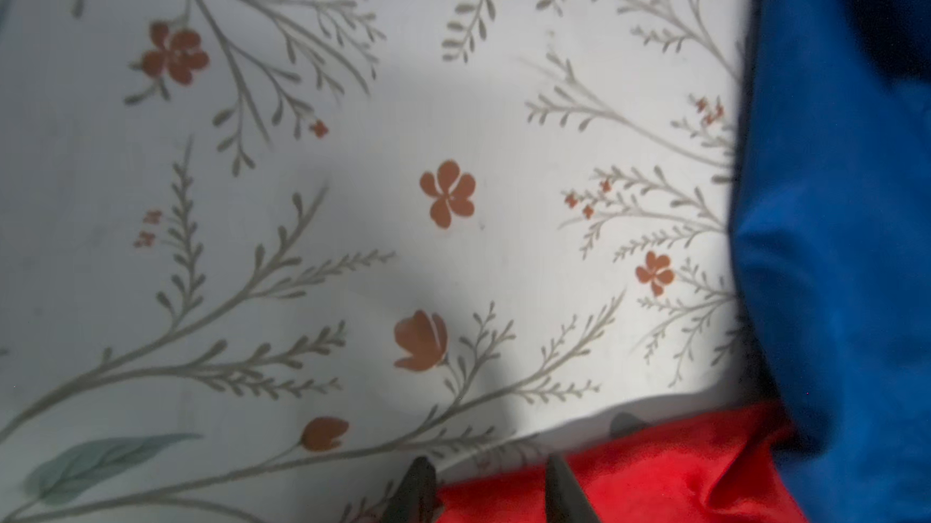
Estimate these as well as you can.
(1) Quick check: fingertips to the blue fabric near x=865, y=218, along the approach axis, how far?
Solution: The fingertips would draw even with the blue fabric near x=865, y=218 after a forward move of 4.8 centimeters.
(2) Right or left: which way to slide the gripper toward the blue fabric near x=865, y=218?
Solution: To grasp the blue fabric near x=865, y=218, the jaws have to slide right.
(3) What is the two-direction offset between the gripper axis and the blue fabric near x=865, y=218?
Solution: Aligning the claw with the blue fabric near x=865, y=218 in the gripper frame takes 12.3 centimeters to the right and 4.9 centimeters up.
